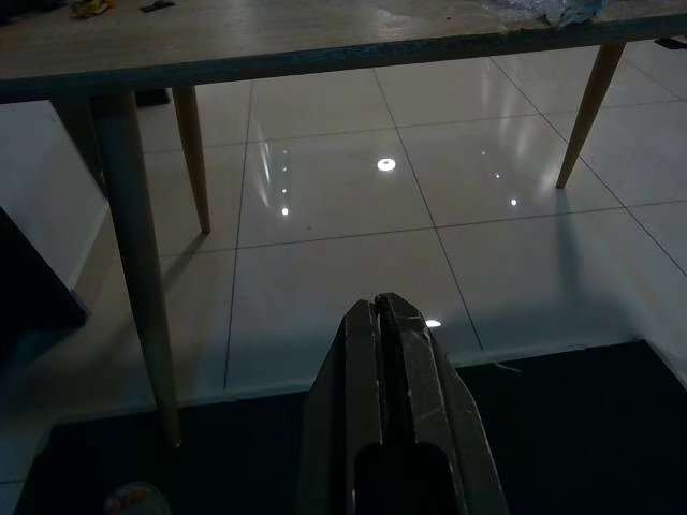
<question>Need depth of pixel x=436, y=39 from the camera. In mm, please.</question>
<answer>Maybe 341 mm.</answer>
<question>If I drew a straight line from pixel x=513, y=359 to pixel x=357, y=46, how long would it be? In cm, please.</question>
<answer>My estimate is 78.2 cm.</answer>
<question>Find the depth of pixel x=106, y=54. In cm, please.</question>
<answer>It's about 35.8 cm away.</answer>
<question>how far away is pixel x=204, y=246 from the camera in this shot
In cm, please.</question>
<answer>Roughly 118.8 cm from the viewpoint.</answer>
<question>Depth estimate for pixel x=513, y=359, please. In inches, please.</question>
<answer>It's about 36.6 in away.</answer>
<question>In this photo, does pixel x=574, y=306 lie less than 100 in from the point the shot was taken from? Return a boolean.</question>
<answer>true</answer>
